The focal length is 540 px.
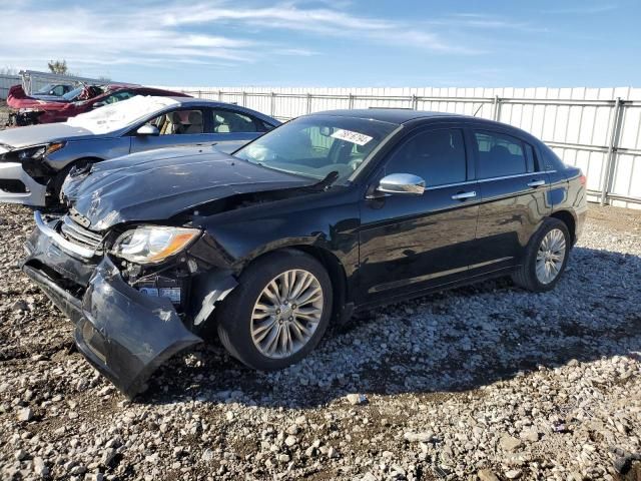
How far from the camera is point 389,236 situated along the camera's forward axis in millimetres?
3984

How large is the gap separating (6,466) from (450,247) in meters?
3.36

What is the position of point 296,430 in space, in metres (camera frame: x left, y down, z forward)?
(0.13, 1.07, 3.01)

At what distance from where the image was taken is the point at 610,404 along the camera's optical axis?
3613 millimetres

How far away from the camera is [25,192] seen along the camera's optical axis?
6660 mm

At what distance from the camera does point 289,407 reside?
3.22m

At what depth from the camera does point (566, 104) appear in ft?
40.1

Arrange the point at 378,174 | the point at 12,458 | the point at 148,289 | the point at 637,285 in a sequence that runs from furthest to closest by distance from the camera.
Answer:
1. the point at 637,285
2. the point at 378,174
3. the point at 148,289
4. the point at 12,458

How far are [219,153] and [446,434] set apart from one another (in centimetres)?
295

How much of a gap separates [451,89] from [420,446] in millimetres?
13076

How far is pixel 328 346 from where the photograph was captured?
4.00 meters

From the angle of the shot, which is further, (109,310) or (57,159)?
(57,159)

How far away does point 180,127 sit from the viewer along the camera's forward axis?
7652mm

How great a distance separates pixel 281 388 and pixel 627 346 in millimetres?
3073

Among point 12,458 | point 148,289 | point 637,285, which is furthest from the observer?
point 637,285

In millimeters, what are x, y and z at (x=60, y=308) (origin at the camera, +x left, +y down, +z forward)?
(1661, 432, 3424)

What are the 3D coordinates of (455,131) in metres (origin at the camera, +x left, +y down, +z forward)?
(-1.17, -0.94, 4.66)

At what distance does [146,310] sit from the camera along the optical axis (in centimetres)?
297

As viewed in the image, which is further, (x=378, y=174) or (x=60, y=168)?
(x=60, y=168)

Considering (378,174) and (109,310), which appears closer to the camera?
(109,310)

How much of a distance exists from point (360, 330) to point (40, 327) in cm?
242

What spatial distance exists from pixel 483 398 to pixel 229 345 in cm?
170

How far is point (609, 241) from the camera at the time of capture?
27.0ft
